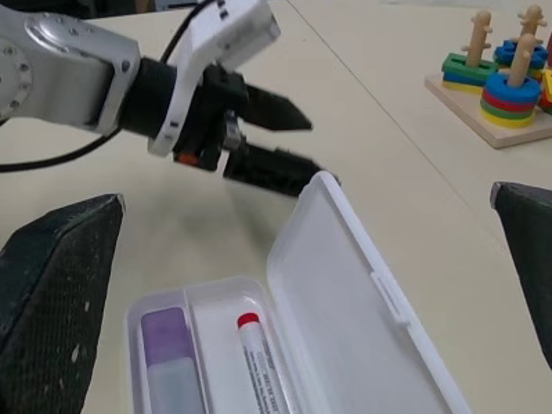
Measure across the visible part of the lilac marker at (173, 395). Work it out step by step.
Actual span ≈ 2.9 cm
Opposite edges: (149, 398), (200, 392)
Span in the image = √((200 − 149)² + (398 − 392)²) = 51 px
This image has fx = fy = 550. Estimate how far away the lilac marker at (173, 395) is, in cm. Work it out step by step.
Depth = focal length × actual span / span in the image = 550 × 2.9 / 51 = 31.3 cm
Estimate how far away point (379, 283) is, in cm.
23.6
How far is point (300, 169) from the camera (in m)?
0.36
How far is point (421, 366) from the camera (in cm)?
21.7
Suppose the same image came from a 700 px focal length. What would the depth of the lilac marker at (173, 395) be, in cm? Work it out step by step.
Depth = focal length × actual span / span in the image = 700 × 2.9 / 51 = 39.8 cm
